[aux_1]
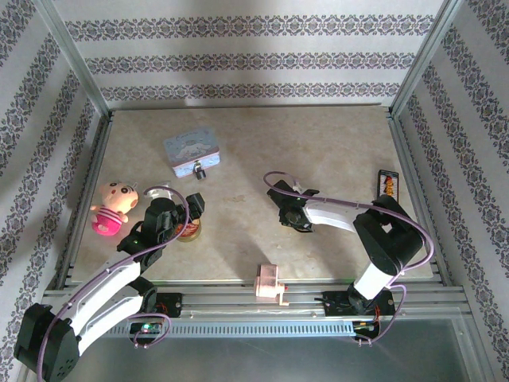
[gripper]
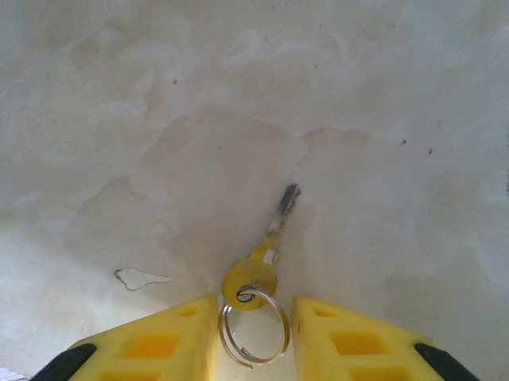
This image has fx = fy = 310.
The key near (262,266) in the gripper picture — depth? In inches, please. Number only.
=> 3.6
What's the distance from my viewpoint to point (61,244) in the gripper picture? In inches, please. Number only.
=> 3.7
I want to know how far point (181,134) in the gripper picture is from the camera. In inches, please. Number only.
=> 3.6
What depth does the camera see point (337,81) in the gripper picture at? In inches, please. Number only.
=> 3.5
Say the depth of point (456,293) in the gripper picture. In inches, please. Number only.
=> 3.7
